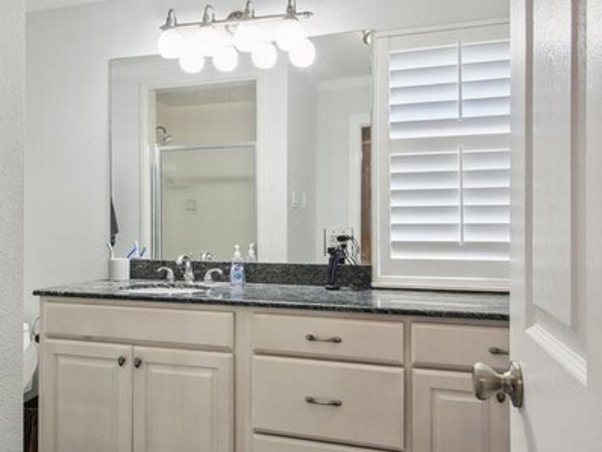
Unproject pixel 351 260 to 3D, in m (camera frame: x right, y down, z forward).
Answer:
(0.22, 0.16, 2.45)

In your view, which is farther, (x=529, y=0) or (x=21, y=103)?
(x=21, y=103)

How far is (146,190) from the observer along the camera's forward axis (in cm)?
277

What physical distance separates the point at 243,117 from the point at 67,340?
4.33 feet

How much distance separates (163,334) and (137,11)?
5.70ft

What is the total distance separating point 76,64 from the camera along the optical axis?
9.32 ft

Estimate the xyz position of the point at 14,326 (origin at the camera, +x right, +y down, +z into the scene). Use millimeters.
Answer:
(-594, 209, 1062)

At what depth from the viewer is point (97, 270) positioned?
111 inches

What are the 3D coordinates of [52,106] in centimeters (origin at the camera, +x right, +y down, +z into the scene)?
(-140, -67, 288)

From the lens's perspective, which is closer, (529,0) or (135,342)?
(529,0)

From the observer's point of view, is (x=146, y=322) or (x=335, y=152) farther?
(x=335, y=152)

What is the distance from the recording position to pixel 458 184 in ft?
7.53

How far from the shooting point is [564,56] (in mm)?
557

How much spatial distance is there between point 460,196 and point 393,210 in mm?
284

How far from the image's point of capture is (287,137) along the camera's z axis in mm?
2565

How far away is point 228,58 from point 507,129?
1.35m

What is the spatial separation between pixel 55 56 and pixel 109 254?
116 centimetres

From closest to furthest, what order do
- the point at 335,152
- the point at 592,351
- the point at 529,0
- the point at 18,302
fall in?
the point at 592,351, the point at 529,0, the point at 18,302, the point at 335,152

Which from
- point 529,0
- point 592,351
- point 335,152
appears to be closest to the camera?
point 592,351

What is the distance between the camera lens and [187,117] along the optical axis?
2714 mm

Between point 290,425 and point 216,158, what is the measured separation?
1.36 meters

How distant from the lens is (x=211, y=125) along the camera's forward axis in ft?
8.80

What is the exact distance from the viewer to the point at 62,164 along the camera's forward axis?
9.39 ft
